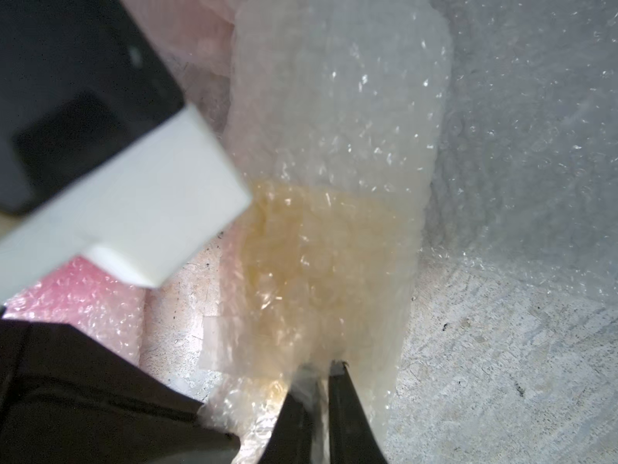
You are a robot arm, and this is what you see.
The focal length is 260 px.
What's the camera's distance to the surface at x=194, y=353, in centimetres? Digits only.
20.1
Quick one: depth of the surface at x=450, y=129, in centimetres? Digits only.
16.9
What's the depth of the surface at x=192, y=359 in this frame, in centimetres? Digits only.
20.2
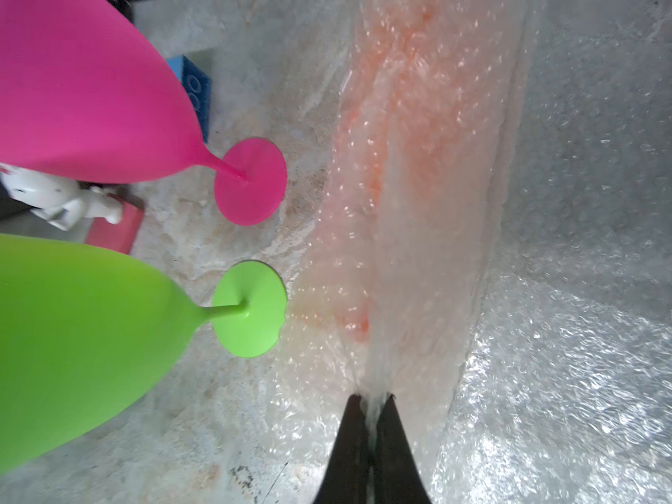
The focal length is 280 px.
What's the camera's distance to the flattened bubble-wrap sheet at x=610, y=349, in centimetres? Digits only.
15.5
Quick one: depth of the pink goblet at x=249, y=181, in centimetres? Digits only.
25.8
What's the depth of the lime green goblet at x=248, y=307 in this frame, in centimetres? Digits only.
24.5
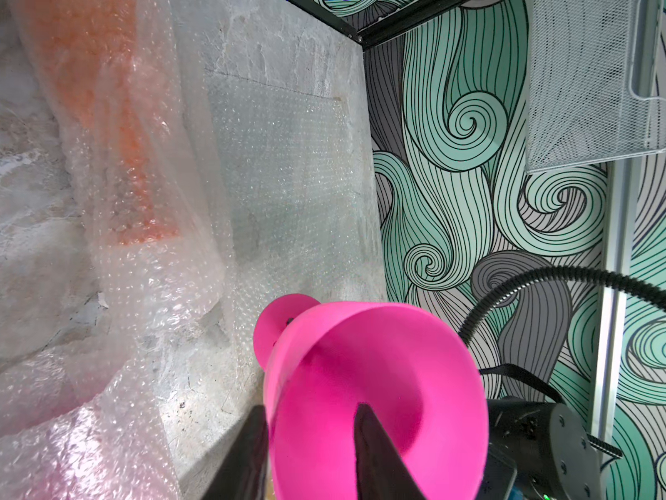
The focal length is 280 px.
What's the camera's distance to the flat bubble wrap sheet at x=283, y=173, in centimetres? Digits only.
39.6
Quick one: depth of the surface at x=134, y=422, in centimetres? Digits only.
16.4
What's the depth of the surface at x=447, y=101 in this frame, in centimetres? Digits only.
60.0
